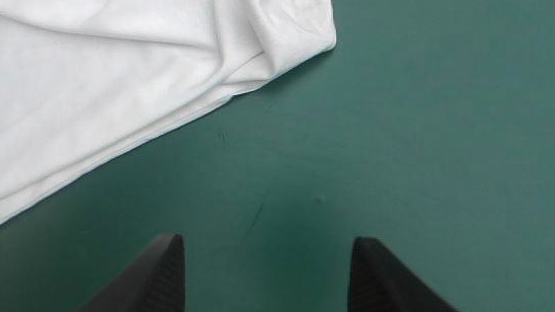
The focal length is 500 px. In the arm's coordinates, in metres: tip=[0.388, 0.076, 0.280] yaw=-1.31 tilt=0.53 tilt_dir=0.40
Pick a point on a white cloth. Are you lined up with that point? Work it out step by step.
White cloth: pixel (92, 36)
Where the gripper would land: (287, 243)
Offset right in the picture ≈ -0.134 m
Offset up in the picture ≈ 0.136 m
Picture right, in the arm's axes = (cos(yaw), sin(yaw)) = (cos(-1.31), sin(-1.31)) = (0.258, -0.966)
Picture up, in the arm's axes = (-sin(yaw), cos(yaw)) = (0.966, 0.258)
Move = offset right × picture right + offset up × picture up = -0.134 × (0.258, -0.966) + 0.136 × (0.966, 0.258) = (0.097, 0.165) m
Goal = tip + move = (0.388, 0.076) + (0.097, 0.165) = (0.485, 0.241) m
Length of the move = √(0.097² + 0.165²) = 0.191 m
Lined up (within 0.02 m)? 0.191 ≥ 0.02, so no
